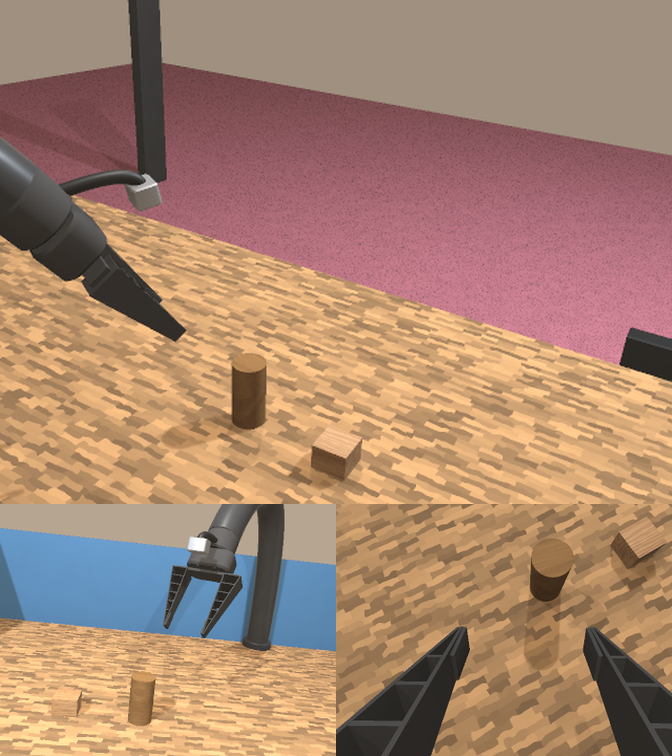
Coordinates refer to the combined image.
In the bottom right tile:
[INFO] the block @ column 637, row 542 observed depth: 25.7 cm
[INFO] deeper object, the point at column 636, row 513 vs the cylinder @ column 550, row 568: the point at column 636, row 513
[INFO] the point at column 522, row 727 depth value: 26.8 cm
